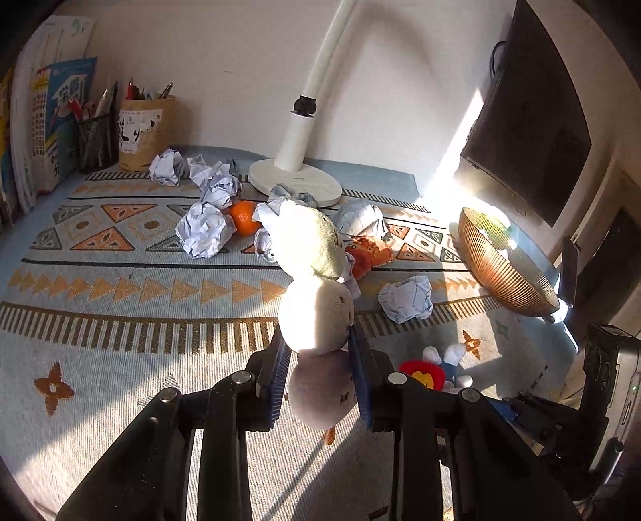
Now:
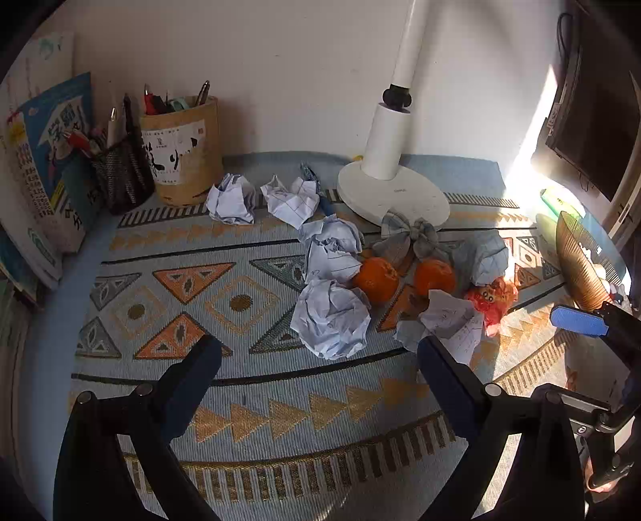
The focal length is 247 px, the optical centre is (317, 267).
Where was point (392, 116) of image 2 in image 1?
[298, 119]
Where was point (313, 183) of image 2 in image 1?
[228, 165]
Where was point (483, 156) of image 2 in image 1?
[400, 168]
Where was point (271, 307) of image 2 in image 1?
[170, 229]
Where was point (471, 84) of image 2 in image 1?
[386, 102]
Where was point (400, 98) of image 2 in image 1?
[306, 106]
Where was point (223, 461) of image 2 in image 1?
[99, 314]
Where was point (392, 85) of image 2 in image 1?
[301, 96]
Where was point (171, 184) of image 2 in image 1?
[129, 153]
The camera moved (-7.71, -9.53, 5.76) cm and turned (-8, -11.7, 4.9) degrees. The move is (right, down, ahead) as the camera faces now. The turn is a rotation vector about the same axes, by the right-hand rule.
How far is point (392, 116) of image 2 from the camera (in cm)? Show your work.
Same point in image 1: (298, 119)
Lens distortion: too large to triangulate
Depth by eye ≈ 24.2 cm
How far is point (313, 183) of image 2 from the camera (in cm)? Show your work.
Same point in image 1: (228, 165)
Lens distortion: too large to triangulate
Depth by eye ≈ 27.4 cm
